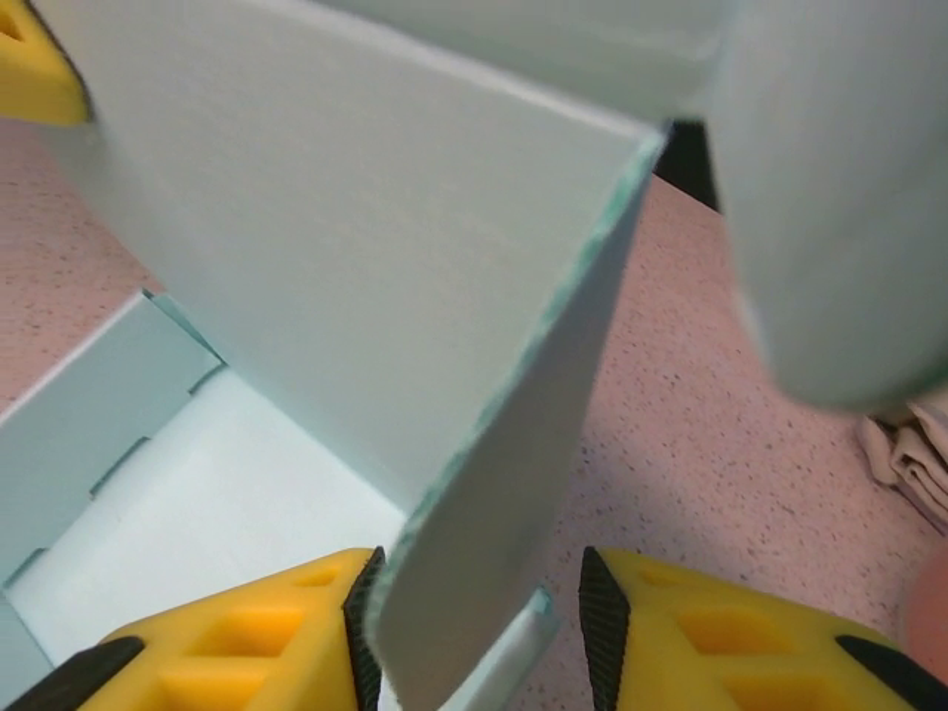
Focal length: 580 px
Does the beige cloth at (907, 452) appear on the left or right relative to the tool tip? Format: JSON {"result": "right"}
How much more must the gripper move forward for its fingers to be level with the beige cloth? [cm] Format: JSON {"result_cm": 20.2}
